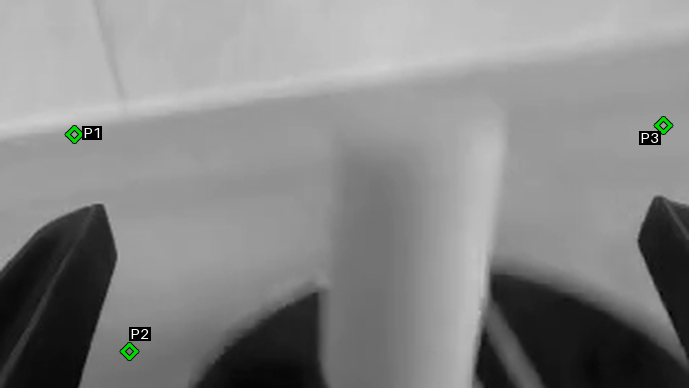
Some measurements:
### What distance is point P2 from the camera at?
440 mm.

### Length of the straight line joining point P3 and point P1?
502 mm.

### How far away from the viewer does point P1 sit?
633 mm.

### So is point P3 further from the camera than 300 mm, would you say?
Yes.

